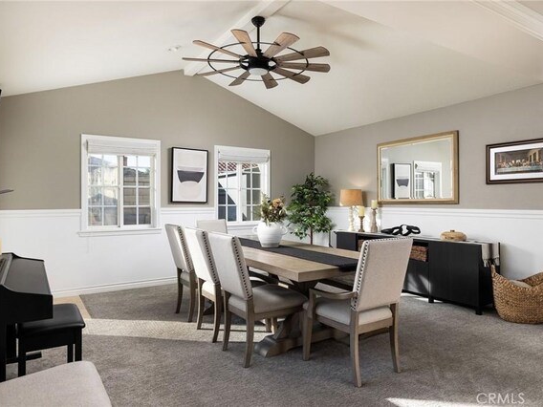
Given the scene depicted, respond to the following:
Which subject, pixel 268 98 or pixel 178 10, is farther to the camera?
pixel 268 98

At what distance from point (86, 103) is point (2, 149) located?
109 cm

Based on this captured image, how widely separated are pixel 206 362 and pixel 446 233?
3028 millimetres

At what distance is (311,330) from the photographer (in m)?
2.90

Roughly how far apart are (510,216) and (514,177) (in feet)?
1.39

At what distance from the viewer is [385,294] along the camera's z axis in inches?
105

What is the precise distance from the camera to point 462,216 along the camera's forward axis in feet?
15.6

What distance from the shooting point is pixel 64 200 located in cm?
507

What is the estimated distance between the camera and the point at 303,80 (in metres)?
3.88

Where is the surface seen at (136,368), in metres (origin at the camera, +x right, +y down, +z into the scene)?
(-0.96, 1.17, 2.88)

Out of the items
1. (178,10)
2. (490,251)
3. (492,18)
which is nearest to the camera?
(492,18)

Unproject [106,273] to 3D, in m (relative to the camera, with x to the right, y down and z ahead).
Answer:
(-2.16, 0.92, 5.32)

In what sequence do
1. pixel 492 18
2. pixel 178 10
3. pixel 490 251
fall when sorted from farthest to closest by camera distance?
pixel 490 251, pixel 178 10, pixel 492 18

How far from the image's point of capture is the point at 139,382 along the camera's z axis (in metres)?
2.66

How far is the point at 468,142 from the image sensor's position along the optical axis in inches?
184

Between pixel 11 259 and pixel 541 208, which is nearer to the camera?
pixel 11 259

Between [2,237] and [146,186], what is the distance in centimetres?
178

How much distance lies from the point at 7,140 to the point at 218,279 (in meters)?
3.20

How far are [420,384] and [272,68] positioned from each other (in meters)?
2.78

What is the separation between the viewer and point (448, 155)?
489 centimetres

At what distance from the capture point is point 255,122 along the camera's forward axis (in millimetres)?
6508

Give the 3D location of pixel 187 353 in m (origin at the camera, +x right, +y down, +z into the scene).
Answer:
(-0.65, 1.17, 3.14)

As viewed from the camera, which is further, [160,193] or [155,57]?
[160,193]
